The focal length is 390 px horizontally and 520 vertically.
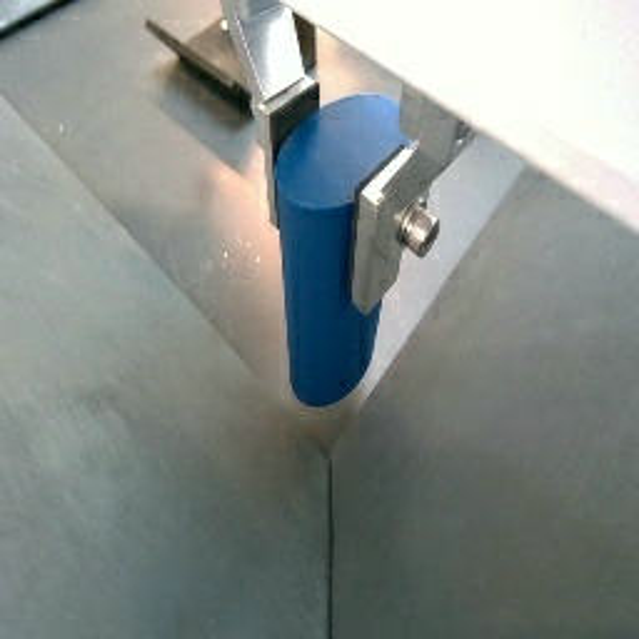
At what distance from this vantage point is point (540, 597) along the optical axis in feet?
0.323

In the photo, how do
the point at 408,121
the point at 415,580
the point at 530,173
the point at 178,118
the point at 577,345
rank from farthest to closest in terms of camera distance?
the point at 178,118, the point at 530,173, the point at 577,345, the point at 415,580, the point at 408,121

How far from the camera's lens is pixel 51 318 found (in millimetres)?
174

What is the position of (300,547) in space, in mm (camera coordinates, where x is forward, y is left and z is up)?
(155, 5, -69)

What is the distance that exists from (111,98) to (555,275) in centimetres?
39.1

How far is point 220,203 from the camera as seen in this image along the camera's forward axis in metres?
0.307

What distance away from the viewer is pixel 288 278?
0.468ft

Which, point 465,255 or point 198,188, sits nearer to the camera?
point 465,255

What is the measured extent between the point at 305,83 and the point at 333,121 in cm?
1.3

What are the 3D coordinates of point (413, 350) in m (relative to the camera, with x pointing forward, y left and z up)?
(0.225, -0.058, -0.014)

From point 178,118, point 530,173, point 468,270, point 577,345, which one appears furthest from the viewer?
point 178,118

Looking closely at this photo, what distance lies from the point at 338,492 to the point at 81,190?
0.828 feet

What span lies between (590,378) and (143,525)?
0.510 feet

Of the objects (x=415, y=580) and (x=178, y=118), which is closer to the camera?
(x=415, y=580)

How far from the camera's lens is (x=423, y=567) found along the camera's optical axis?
4.98 inches

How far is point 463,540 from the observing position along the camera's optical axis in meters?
0.124

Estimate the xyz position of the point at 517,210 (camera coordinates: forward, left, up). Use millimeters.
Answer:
(258, -137, 54)

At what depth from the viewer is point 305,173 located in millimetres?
119

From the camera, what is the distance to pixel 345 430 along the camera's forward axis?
222 mm

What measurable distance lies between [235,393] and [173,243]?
127 millimetres

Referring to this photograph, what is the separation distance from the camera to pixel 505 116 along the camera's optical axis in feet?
0.213

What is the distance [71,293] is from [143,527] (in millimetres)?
112

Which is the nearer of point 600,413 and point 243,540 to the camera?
point 600,413
